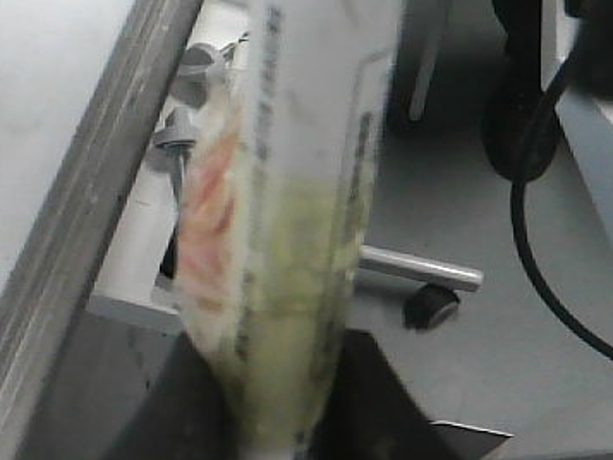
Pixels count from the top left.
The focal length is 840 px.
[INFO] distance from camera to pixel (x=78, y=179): 22 centimetres
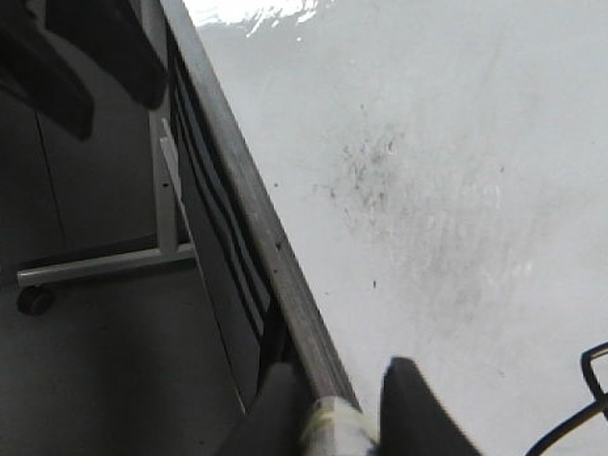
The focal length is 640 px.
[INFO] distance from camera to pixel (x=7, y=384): 127 centimetres
